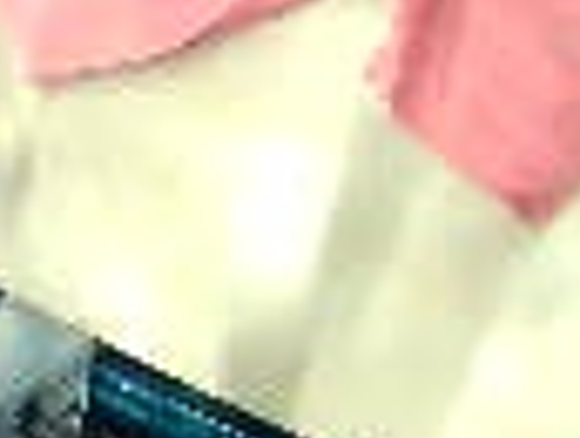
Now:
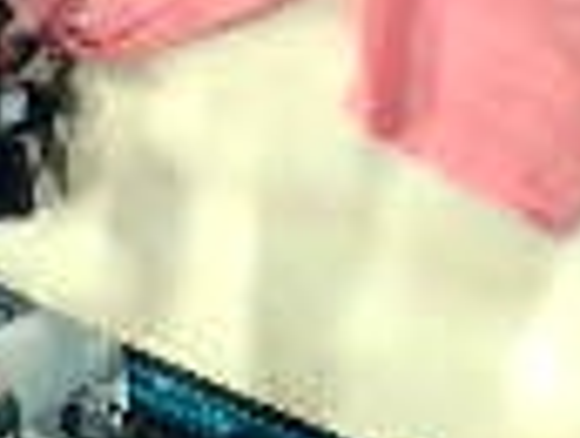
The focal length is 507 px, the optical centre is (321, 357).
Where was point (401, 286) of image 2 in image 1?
[372, 289]
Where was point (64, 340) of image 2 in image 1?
[30, 336]
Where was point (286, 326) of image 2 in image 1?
[259, 325]
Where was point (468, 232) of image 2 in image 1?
[438, 241]
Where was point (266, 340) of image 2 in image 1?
[237, 338]
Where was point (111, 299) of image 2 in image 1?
[84, 293]
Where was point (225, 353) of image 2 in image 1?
[196, 350]
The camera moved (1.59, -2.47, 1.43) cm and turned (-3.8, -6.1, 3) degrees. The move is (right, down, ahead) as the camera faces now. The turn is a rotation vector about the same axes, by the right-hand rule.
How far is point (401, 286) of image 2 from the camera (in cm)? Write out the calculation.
Match in image 1: (372, 289)
Lens distortion: small
Corrected for the turn = (372, 289) rotated by (3.8, 6.1, -3) degrees = (424, 249)
Disparity in y = 249 - 286 = -37 px
Pixels from centre = 249 - 357 = -108 px
Depth = (focal length × move down - pixels from centre × move ahead) / disparity = (507 × (-2.47) - (-108) × 1.43) / (-37) = (-1252.29 - (-154.44)) / (-37) = -1097.85 / (-37) = 29.7 cm
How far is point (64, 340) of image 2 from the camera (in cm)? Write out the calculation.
Match in image 1: (30, 336)
Lens distortion: too large to triangulate
Estimated depth ≈ 46.2 cm
